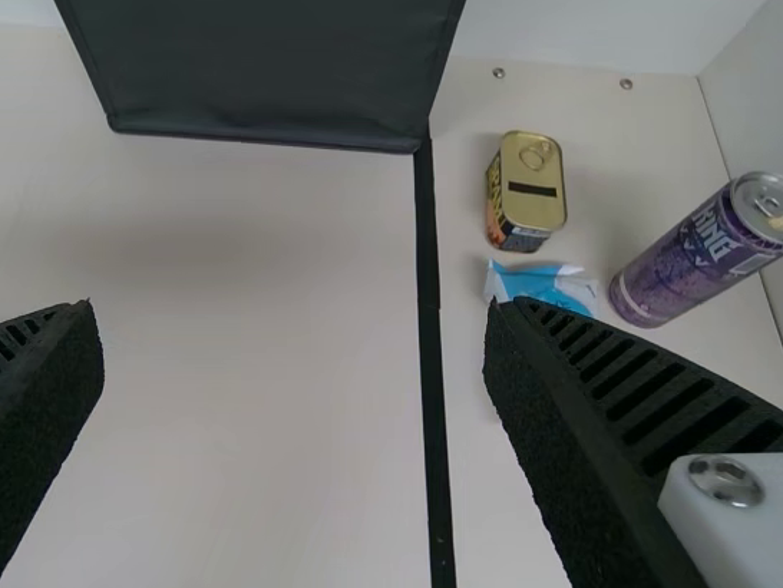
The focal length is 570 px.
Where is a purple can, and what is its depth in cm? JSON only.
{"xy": [739, 230], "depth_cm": 35.3}
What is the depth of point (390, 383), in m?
0.442
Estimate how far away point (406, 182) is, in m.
0.525
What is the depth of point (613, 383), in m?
0.085
